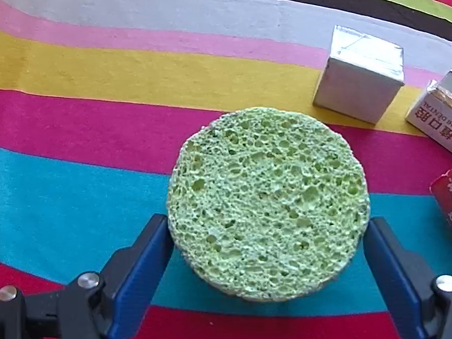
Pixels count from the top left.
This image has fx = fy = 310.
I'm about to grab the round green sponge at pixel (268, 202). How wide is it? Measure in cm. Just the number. 7.5
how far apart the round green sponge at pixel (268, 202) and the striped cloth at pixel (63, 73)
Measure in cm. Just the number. 15.9
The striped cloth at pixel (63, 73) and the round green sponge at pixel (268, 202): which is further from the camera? striped cloth
